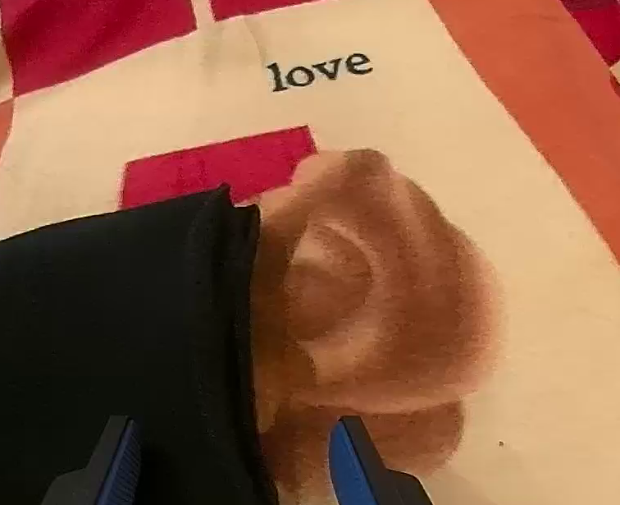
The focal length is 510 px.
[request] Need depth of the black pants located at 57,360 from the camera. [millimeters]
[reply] Approximately 130 mm
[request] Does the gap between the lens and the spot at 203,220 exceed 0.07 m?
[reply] Yep
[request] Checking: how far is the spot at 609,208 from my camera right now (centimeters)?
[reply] Approximately 17.4 cm
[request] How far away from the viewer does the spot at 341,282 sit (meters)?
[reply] Approximately 0.171 m
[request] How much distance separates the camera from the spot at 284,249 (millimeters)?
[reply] Approximately 183 mm
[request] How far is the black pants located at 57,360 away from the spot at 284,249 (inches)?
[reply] Approximately 3.5 in
